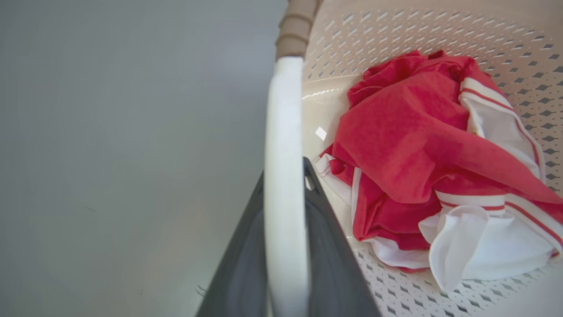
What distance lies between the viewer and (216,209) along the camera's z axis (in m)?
0.281

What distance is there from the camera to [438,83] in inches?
6.35

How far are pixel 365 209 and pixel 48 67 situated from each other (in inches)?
15.19

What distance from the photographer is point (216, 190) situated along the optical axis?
28.2 cm

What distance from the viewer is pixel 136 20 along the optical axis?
266 millimetres

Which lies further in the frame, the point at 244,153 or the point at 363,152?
the point at 244,153

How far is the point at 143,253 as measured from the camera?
0.258 m

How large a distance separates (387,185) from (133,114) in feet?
0.956

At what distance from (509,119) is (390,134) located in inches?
3.88

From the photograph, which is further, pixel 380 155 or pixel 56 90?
pixel 56 90

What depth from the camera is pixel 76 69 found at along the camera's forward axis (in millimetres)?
246

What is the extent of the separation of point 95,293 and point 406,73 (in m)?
0.406

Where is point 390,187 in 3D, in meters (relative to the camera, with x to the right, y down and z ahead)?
(0.082, 0.027, 0.159)

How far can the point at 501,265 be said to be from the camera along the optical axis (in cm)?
15.7

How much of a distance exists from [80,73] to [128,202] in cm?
16.6

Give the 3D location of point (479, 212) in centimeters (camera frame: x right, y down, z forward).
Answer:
(14.6, 4.5, 15.0)

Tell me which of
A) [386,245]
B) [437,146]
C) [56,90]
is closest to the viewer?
[437,146]

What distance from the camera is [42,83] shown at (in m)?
0.236

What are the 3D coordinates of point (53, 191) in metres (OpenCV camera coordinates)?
(-0.264, 0.046, 0.235)

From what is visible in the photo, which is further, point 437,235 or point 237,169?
point 237,169

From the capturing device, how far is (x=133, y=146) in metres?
0.261

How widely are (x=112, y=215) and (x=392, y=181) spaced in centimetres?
30.6

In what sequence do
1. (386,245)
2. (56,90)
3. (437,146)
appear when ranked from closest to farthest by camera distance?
(437,146), (386,245), (56,90)
